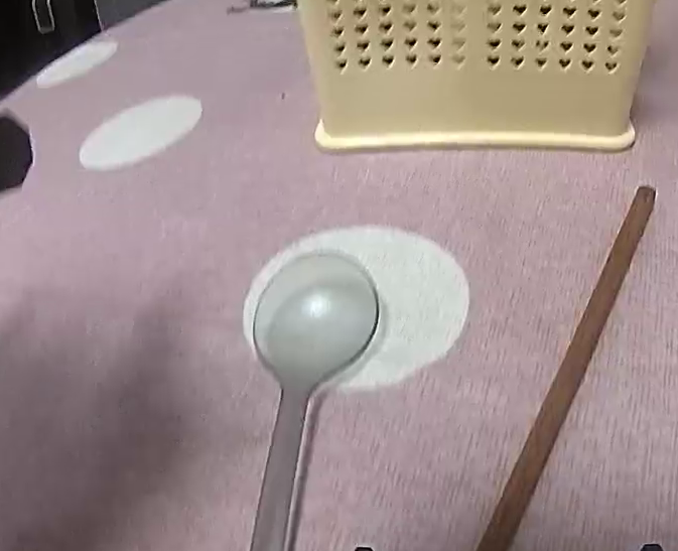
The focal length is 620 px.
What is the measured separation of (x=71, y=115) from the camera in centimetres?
36.2

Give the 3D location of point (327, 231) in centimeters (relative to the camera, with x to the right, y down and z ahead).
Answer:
(-0.4, -1.5, 21.7)

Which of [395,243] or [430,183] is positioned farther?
[430,183]

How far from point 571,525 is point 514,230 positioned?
0.352ft

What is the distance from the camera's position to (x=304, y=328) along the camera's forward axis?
0.170 m

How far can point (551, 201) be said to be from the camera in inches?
8.35

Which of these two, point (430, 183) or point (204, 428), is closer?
point (204, 428)

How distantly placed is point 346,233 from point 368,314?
0.052m

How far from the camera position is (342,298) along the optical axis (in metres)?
0.171

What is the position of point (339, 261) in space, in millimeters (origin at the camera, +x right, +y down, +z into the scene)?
(0, -4, 181)

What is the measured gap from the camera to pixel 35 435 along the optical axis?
175 mm

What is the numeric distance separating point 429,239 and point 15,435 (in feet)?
0.495

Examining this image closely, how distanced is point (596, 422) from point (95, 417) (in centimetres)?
14.4

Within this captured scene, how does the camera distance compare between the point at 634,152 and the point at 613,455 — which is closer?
the point at 613,455

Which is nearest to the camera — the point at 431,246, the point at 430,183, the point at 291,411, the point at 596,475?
the point at 596,475

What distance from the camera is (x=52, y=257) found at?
24.4 cm

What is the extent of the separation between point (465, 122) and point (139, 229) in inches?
5.36

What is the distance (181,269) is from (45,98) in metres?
0.281

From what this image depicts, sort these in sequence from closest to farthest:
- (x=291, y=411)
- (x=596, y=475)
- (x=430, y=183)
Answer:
1. (x=596, y=475)
2. (x=291, y=411)
3. (x=430, y=183)

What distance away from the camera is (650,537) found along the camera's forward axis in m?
0.117

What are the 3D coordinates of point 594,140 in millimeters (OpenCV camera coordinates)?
(99, -58, 232)

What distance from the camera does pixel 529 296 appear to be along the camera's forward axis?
0.585ft

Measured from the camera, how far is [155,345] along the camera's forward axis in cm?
19.2
